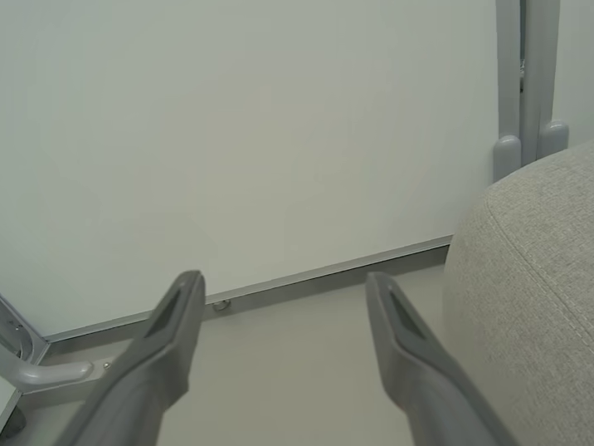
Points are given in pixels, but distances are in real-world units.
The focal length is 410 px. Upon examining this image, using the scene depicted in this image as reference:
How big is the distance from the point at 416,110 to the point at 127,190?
462 mm

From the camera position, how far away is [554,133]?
2.040 feet

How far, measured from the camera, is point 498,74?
23.03 inches

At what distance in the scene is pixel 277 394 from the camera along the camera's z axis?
2.109 feet

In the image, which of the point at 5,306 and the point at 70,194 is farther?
the point at 5,306

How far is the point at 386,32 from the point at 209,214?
37.4 centimetres

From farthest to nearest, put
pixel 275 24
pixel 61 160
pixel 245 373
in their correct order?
pixel 245 373, pixel 61 160, pixel 275 24

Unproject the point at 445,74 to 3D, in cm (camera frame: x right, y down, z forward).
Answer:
(20.2, -20.2, 58.2)

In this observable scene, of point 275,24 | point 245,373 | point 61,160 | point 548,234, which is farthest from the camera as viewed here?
point 245,373

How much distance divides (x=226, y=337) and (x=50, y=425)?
376mm

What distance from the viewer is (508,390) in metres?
0.30

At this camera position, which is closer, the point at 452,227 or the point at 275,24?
the point at 275,24

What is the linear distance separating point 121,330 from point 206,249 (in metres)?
0.33

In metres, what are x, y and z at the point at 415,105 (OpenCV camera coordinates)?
(0.167, -0.166, 0.601)

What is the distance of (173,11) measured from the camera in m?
0.52

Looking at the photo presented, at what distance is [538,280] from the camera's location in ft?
0.95

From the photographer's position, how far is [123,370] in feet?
0.24

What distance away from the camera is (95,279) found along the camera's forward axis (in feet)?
2.44

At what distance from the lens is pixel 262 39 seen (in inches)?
21.51

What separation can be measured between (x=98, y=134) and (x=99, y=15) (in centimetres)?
16.4

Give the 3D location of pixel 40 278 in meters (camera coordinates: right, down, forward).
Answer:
(-0.490, 0.106, 0.738)

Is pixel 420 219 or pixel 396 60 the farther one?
pixel 420 219

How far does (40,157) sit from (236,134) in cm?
31.0
